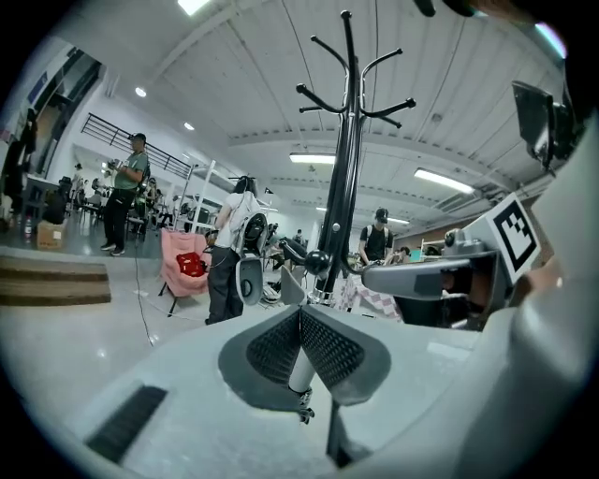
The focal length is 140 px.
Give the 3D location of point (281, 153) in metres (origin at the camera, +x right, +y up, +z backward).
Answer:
(-0.383, 1.767, -2.798)

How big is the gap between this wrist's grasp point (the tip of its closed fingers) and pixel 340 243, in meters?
0.140

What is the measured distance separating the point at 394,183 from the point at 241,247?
11.568ft

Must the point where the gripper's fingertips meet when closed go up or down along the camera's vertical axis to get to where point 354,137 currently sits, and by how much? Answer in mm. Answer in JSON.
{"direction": "up", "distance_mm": 246}

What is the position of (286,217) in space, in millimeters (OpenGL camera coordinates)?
(-402, 597, -4650)

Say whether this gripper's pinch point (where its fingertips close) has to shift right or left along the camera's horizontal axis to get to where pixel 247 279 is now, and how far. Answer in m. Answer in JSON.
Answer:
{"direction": "left", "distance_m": 0.510}

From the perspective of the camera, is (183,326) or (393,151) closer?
(183,326)

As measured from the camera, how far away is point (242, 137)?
240.5cm

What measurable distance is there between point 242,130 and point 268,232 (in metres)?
2.270

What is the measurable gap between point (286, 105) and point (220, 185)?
1846mm

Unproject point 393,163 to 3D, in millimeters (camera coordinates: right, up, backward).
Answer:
(1792, 1371, -2217)

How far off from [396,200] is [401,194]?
8.63 inches

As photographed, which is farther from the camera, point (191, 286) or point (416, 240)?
point (416, 240)

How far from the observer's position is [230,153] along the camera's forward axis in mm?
2880

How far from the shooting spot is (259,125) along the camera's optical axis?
206.3 centimetres

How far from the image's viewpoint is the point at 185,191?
1931mm

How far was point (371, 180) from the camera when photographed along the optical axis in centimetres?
305.5

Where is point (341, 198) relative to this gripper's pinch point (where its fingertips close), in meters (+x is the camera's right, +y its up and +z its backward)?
(0.064, 0.116, -0.121)

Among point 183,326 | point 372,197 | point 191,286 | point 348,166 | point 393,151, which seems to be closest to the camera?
point 348,166

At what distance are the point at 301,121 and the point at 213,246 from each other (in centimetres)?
215.0

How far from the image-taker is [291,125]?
190.6 cm

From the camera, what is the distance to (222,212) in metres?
1.148

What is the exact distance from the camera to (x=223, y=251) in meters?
1.133

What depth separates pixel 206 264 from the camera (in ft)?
5.066

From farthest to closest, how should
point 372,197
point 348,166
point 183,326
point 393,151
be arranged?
point 372,197
point 393,151
point 183,326
point 348,166

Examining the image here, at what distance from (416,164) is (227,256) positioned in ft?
10.656

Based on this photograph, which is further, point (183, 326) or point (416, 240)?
point (416, 240)
